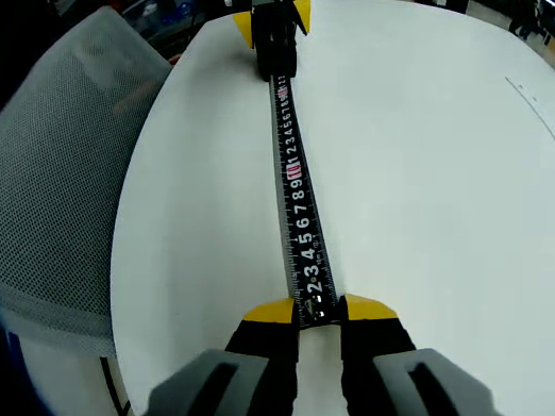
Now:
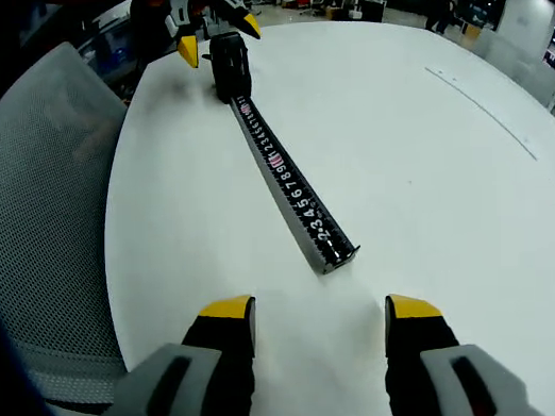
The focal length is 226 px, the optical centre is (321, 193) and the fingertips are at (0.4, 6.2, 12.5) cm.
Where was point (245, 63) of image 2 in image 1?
[290, 39]
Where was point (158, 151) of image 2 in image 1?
[191, 121]
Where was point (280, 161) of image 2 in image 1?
[298, 172]
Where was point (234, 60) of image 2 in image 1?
[275, 35]
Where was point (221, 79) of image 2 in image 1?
[262, 54]
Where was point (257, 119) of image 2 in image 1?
[290, 110]
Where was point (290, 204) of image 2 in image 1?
[289, 228]
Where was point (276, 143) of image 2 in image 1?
[300, 147]
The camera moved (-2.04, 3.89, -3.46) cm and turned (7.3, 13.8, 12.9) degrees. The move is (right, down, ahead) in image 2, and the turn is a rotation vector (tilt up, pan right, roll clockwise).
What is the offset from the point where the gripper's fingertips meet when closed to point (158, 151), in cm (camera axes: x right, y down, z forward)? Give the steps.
Same point in image 1: (191, 121)
Lens distortion: too large to triangulate
Depth ~ 20.2 cm
Right of the camera ~ -18.3 cm
Down from the camera ~ -4.8 cm
Offset = (right, down, depth) - fingertips = (-18.3, -4.8, 20.2) - (0.4, 6.2, 12.5) = (-18.7, -11.0, 7.7) cm
Between the fingers? no
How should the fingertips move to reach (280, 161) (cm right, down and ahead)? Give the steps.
Same point in image 1: (298, 172)
Lens distortion: small
With the camera's turn undone = (298, 172) rotated by (-7.3, -13.8, -12.9) degrees = (240, 213)
Disparity in y = 213 - 161 = 52 px
Pixels from centre = 213 - 193 = 20 px
Depth = (focal length * move down - pixels from centre * move ahead) / disparity = (226 * 3.89 - 20 * (-3.46)) / 52 = (879.14 - (-69.2)) / 52 = 948.34 / 52 = 18.2 cm
Right of the camera ~ -3.4 cm
Down from the camera ~ -2.7 cm
Offset = (right, down, depth) - fingertips = (-3.4, -2.7, 18.2) - (0.4, 6.2, 12.5) = (-3.8, -8.9, 5.7) cm
Between the fingers? no
